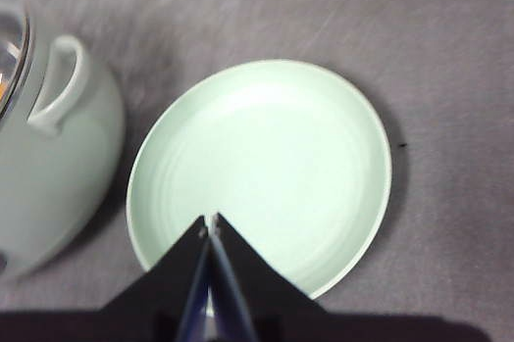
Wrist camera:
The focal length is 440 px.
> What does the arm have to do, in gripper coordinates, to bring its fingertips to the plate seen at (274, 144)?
5.0 cm right, 5.6 cm down, 20.7 cm forward.
